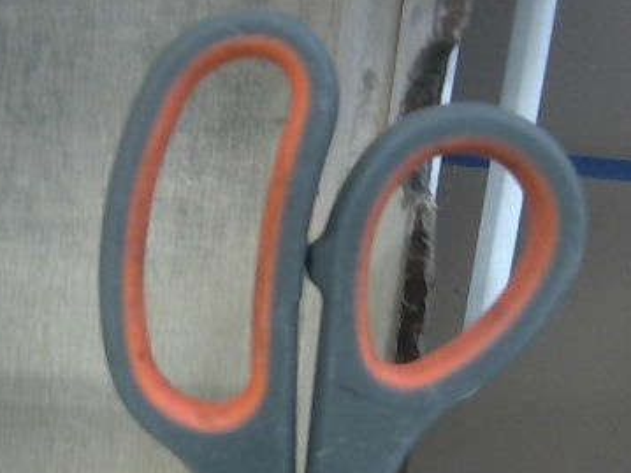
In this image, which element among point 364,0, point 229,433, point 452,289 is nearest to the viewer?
point 229,433

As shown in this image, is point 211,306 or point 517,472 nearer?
point 211,306

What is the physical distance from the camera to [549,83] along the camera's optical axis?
406 millimetres

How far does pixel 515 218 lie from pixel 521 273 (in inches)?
4.64

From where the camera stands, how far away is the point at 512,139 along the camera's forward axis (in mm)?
143

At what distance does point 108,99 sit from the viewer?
0.27 metres

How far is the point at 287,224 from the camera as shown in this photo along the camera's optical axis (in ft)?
0.44

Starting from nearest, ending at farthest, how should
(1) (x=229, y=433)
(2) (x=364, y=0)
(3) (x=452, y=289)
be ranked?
(1) (x=229, y=433), (2) (x=364, y=0), (3) (x=452, y=289)

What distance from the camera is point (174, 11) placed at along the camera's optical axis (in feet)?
0.89

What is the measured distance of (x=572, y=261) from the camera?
14.8 cm

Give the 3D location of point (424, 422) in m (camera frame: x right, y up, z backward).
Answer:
(0.019, -0.032, -0.143)

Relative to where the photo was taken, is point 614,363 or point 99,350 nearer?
point 99,350

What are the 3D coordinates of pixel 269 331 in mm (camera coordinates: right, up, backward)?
(-8, -16, -136)

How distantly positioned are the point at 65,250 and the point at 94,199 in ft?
0.07

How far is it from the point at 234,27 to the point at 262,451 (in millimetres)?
71

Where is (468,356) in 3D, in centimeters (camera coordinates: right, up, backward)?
(2.6, -2.1, -14.4)

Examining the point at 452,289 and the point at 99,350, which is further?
the point at 452,289

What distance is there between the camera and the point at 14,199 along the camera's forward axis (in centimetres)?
26.6

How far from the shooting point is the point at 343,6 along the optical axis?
11.09 inches

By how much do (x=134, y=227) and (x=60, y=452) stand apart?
16.8 cm

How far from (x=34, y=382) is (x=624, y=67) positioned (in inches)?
12.03

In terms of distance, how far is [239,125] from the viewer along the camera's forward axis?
0.28 meters

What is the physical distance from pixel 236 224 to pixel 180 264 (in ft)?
0.08
